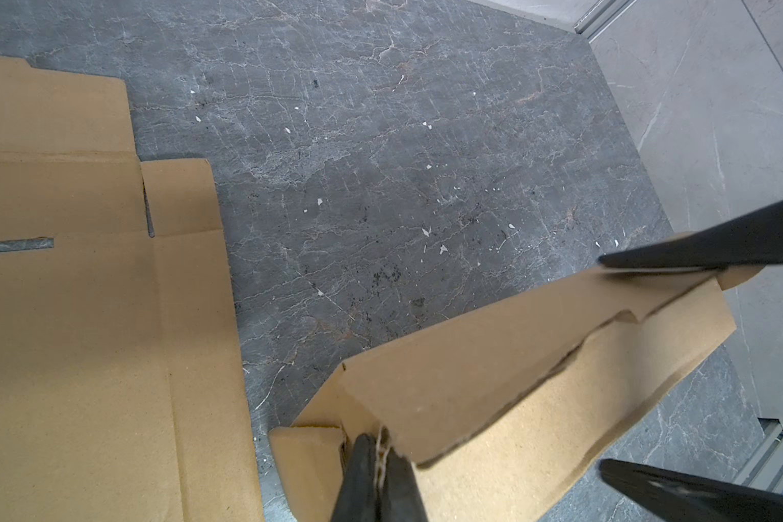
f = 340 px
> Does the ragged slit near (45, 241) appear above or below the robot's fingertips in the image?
Above.
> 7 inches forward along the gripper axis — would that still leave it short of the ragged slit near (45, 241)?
Nope.
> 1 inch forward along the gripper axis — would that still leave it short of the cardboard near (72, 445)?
Yep.
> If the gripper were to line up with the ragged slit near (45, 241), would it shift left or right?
Left.
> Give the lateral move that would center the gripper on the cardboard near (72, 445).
17.1 centimeters to the left.
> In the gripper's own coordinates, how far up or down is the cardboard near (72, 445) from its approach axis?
8.6 centimeters down.
